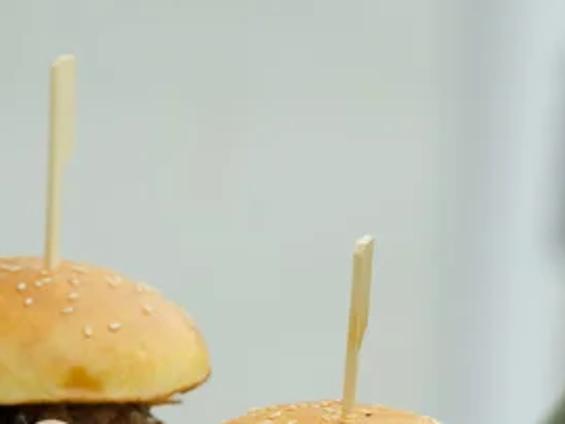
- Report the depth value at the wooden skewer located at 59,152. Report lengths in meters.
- approximately 0.735 m
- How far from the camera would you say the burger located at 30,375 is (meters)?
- approximately 0.818 m
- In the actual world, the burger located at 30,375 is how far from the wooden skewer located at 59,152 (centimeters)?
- approximately 10.9 cm
